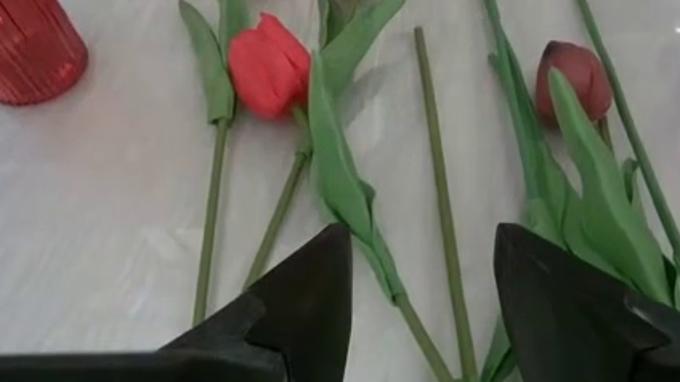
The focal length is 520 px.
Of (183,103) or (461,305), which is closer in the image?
(461,305)

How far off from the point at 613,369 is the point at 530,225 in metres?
0.151

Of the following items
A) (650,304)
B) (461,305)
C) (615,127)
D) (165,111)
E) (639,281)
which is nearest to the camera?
(650,304)

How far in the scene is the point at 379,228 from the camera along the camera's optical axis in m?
0.214

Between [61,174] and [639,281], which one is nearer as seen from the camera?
[639,281]

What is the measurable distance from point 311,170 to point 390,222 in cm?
4.2

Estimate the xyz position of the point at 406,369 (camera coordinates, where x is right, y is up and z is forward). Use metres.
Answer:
(0.024, -0.063, 0.186)

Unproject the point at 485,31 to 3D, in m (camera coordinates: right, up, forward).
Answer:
(0.078, 0.086, 0.270)

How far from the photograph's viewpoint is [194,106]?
0.258 m

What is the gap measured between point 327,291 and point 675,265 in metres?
0.154

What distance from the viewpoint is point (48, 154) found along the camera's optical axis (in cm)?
24.9

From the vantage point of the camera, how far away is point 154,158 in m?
0.244

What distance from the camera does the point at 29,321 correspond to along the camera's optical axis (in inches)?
8.19

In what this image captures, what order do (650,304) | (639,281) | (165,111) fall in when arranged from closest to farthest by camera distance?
(650,304) < (639,281) < (165,111)

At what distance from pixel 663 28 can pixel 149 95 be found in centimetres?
27.2

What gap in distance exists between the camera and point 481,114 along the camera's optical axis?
24.1 centimetres

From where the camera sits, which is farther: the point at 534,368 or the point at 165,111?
the point at 165,111

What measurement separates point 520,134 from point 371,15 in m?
0.088

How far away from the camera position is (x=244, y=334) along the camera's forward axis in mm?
64

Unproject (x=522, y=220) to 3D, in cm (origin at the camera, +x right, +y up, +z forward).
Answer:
(7.6, -1.2, 21.2)

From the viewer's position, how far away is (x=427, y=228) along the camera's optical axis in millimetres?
214

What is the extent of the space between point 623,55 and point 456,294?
0.159m

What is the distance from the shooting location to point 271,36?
0.235 metres
